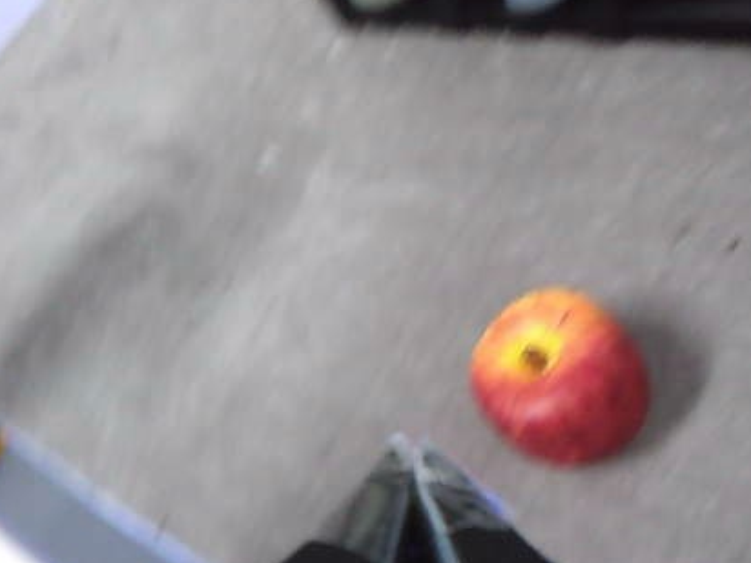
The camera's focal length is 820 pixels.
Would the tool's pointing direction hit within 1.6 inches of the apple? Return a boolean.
False

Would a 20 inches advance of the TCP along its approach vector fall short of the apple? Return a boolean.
False

